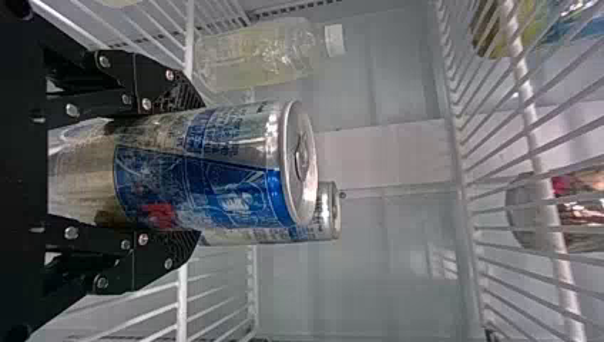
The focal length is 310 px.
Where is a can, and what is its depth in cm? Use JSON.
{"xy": [202, 170], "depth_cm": 11.4}
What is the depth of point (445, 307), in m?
0.38
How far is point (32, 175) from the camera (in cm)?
7.5
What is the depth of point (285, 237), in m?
0.26
